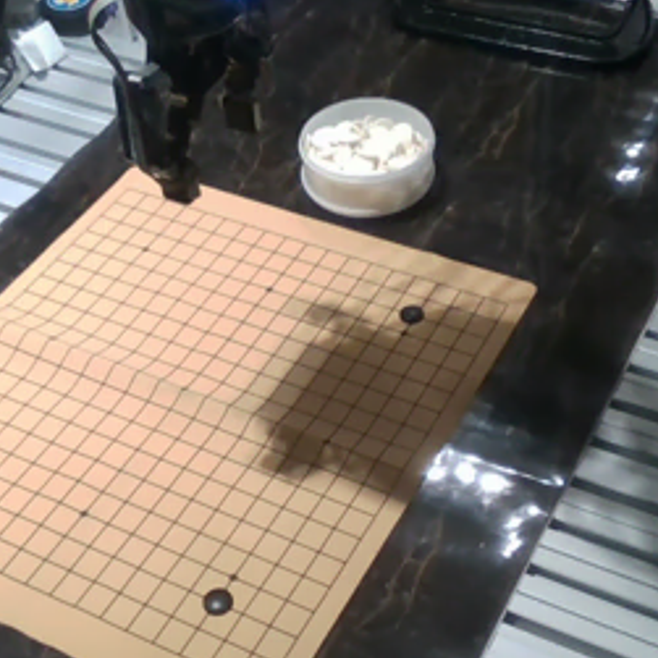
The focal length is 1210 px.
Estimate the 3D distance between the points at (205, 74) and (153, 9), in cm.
5.7
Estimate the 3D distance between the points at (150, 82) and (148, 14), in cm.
4.0
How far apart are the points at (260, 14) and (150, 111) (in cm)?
13.1
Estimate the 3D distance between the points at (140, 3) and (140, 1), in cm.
0.2
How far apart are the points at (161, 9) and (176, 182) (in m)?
0.118
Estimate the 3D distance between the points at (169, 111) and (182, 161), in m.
0.033
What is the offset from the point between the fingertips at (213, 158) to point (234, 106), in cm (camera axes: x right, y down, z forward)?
1.3, -4.0, 1.5
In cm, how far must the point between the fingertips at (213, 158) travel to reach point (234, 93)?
4.9
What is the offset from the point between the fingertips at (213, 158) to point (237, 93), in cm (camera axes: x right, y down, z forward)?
1.6, -4.7, 0.5
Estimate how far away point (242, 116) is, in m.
0.855
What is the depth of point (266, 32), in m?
0.823
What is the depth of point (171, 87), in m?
0.765
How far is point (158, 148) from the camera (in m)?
0.750
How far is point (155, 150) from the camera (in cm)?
74.9
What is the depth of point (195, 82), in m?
0.756
